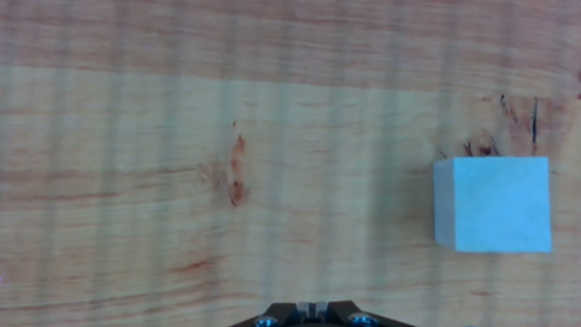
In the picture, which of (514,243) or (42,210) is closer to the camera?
(514,243)

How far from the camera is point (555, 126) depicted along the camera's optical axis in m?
0.39

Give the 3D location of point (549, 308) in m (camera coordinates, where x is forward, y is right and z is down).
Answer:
(0.388, 0.188, 0.105)

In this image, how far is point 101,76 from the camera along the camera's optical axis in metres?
0.41

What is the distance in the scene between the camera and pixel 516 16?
39.7cm

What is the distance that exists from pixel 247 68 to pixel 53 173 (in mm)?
160

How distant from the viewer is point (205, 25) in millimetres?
406

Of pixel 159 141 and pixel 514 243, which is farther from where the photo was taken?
pixel 159 141

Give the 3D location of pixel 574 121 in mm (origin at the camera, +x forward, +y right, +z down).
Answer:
(392, 208, -31)

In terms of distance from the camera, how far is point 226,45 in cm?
40.5

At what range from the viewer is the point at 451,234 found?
344mm

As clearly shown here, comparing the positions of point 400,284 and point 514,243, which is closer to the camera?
point 514,243

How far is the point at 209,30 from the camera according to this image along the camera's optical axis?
406 mm

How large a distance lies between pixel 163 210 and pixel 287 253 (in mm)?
96

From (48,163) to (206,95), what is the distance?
124 mm

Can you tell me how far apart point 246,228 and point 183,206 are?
0.05m

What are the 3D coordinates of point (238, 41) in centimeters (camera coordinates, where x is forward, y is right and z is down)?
(40.4, -3.8, -9.0)

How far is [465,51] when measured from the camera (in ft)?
1.30

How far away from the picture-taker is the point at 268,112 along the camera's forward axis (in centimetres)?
40.2

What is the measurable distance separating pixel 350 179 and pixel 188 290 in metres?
0.14

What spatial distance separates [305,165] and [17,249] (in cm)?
21.6
